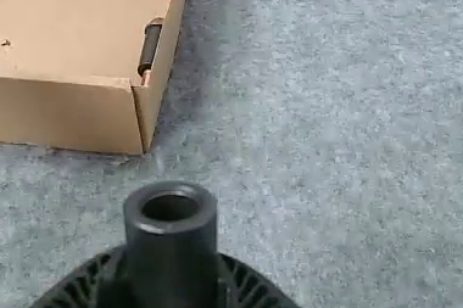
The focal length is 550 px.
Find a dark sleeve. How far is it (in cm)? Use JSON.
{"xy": [171, 253], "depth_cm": 11.3}
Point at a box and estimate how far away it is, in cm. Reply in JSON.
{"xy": [6, 107], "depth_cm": 31.5}
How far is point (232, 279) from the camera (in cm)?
11.9
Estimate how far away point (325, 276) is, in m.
0.311
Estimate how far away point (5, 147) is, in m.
0.353
